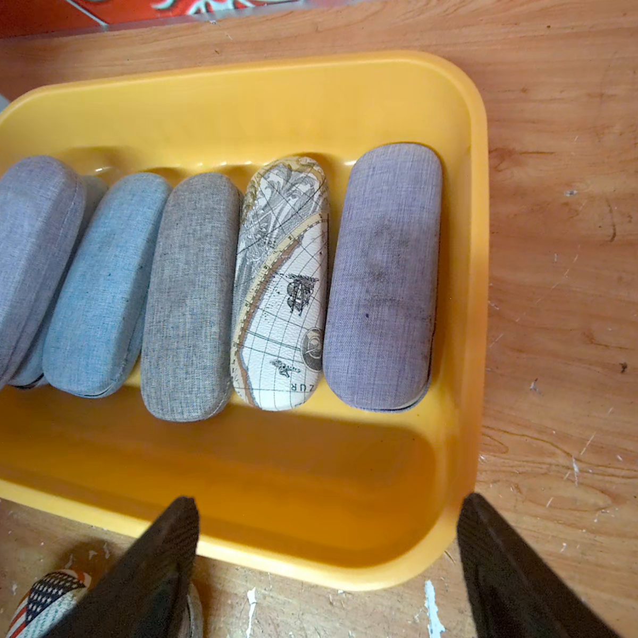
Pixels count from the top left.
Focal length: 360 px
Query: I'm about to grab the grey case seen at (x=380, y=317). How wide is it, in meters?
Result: Approximately 0.059 meters.
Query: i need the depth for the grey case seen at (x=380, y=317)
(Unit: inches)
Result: Approximately 7.7 inches.
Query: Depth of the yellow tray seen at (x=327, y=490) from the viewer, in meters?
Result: Approximately 0.210 meters.
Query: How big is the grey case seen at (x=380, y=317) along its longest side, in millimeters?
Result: Approximately 156 millimeters.
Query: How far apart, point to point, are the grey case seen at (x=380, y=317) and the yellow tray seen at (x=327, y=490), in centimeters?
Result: Approximately 10.0 centimeters.
